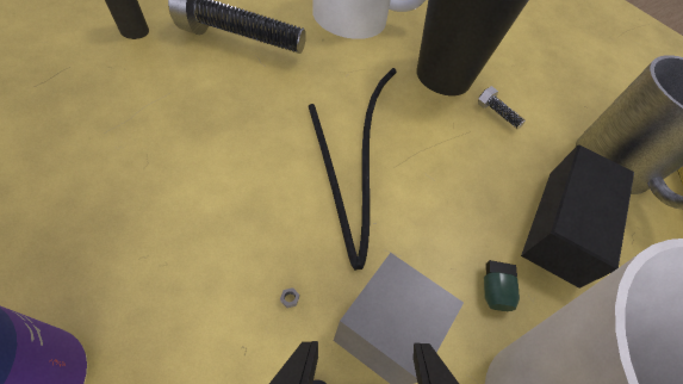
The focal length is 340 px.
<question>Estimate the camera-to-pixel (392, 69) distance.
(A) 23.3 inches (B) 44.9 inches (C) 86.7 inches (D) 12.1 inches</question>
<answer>D</answer>
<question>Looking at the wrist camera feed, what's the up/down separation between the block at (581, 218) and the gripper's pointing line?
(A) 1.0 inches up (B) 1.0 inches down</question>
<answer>A</answer>
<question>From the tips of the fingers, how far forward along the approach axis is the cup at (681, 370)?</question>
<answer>0.6 inches</answer>
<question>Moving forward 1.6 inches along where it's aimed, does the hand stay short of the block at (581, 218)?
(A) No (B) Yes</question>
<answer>B</answer>
